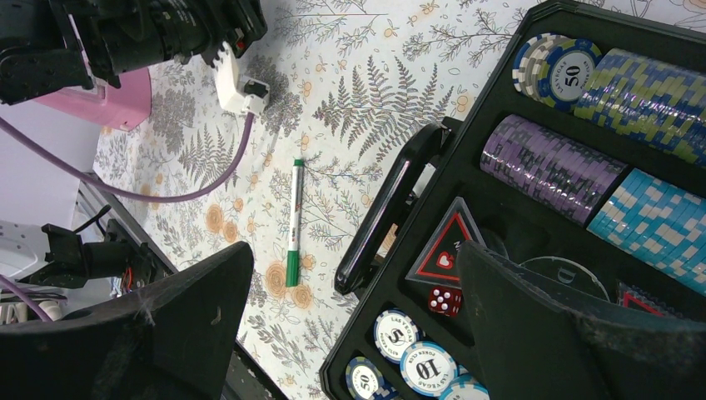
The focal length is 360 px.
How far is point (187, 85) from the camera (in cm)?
55.3
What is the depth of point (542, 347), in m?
0.08
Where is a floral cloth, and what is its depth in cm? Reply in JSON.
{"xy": [374, 67], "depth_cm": 35.0}
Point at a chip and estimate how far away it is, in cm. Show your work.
Position in the image: (395, 332)
Opposite edges: (377, 318), (407, 347)
Size in the image = √((407 − 377)² + (347 − 318)²) = 42 px
True size ≈ 3.1 cm
Depth = focal length × true size ÷ size in the image = 360 × 3.1 ÷ 42 = 26.6 cm
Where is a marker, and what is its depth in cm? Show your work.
Position in the image: (297, 171)
Opposite edges: (292, 286), (298, 159)
Size in the image = √((298 − 292)² + (286 − 159)²) = 127 px
True size ≈ 13.8 cm
Depth = focal length × true size ÷ size in the image = 360 × 13.8 ÷ 127 = 39.1 cm
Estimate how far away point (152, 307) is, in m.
0.08
